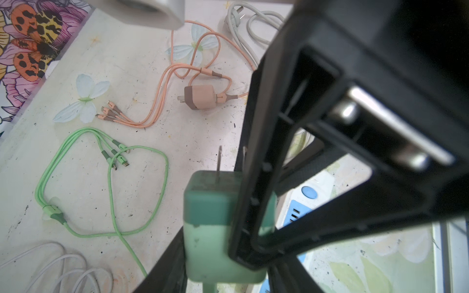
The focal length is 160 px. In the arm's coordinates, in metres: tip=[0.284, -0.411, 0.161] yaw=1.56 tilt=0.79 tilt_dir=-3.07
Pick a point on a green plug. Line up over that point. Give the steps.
Green plug: at (210, 210)
Going straight down, the gripper lands at: (229, 234)
Error right in the image ≈ -0.006 m
Error up in the image ≈ 0.014 m
Image right, in the arm's axes = (cos(yaw), sin(yaw)) = (cos(1.56), sin(1.56)) = (0.011, 1.000)
Image up, in the arm's axes = (-sin(yaw), cos(yaw)) = (-1.000, 0.011)
Move = error right × image right + error up × image up = -0.006 × (0.011, 1.000) + 0.014 × (-1.000, 0.011) = (-0.014, -0.006) m
New position = tip + move = (0.284, -0.411) + (-0.014, -0.006) = (0.270, -0.417) m
Length of the move = √((-0.014)² + (-0.006)²) = 0.015 m
Already lined up (within 0.02 m)? 0.015 < 0.02, so yes
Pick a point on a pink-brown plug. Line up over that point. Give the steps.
Pink-brown plug: at (201, 98)
Going straight down, the gripper lands at: (229, 234)
Error right in the image ≈ -0.053 m
Error up in the image ≈ 0.160 m
Image right, in the arm's axes = (cos(yaw), sin(yaw)) = (cos(1.56), sin(1.56)) = (0.011, 1.000)
Image up, in the arm's axes = (-sin(yaw), cos(yaw)) = (-1.000, 0.011)
Move = error right × image right + error up × image up = -0.053 × (0.011, 1.000) + 0.160 × (-1.000, 0.011) = (-0.161, -0.051) m
New position = tip + move = (0.284, -0.411) + (-0.161, -0.051) = (0.123, -0.462) m
Length of the move = √((-0.161)² + (-0.051)²) = 0.169 m
Already lined up (within 0.02 m)? 0.169 ≥ 0.02, so no
